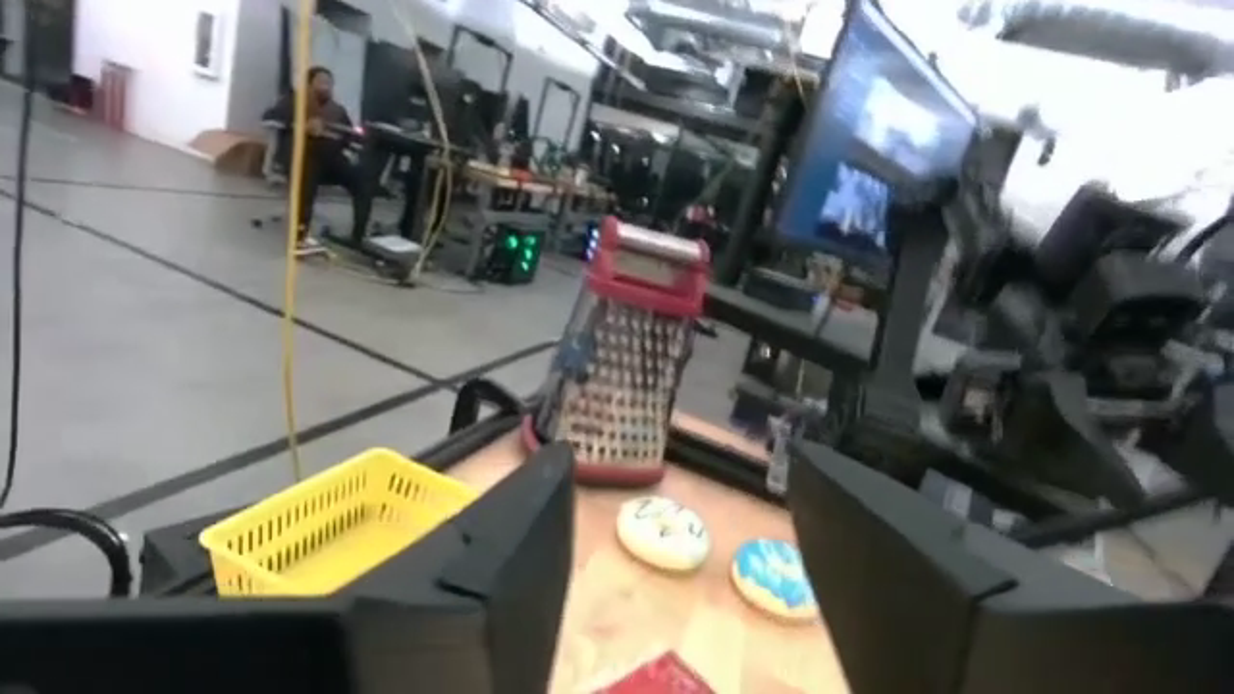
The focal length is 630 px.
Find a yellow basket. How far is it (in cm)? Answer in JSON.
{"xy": [305, 540], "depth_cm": 40.4}
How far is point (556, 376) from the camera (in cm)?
61.8
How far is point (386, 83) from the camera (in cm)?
389.9
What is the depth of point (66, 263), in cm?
282.5
